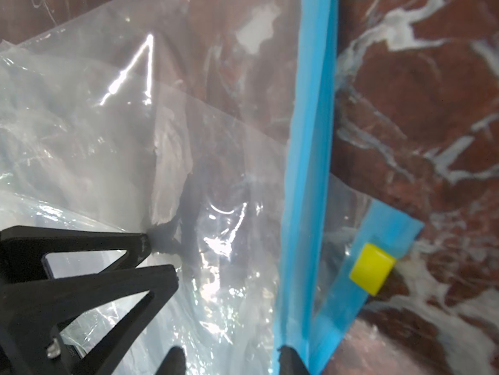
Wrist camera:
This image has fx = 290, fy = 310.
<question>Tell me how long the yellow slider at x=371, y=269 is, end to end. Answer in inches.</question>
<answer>0.6 in</answer>
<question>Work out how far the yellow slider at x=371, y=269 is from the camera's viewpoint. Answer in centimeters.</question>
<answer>9.2 cm</answer>
